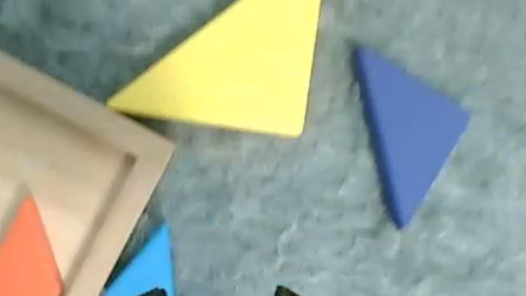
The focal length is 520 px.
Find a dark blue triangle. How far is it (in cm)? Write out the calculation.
Pixel: (409, 125)
Edge pixels: (370, 139), (467, 117)
Span in the image = √((467 − 370)² + (139 − 117)²) = 99 px
True span ≈ 3.4 cm
Distance from the camera = focal length × true span / span in the image = 520 × 3.4 / 99 = 17.9 cm
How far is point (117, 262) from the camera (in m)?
0.190
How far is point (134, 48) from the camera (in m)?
0.188
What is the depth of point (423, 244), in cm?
19.7
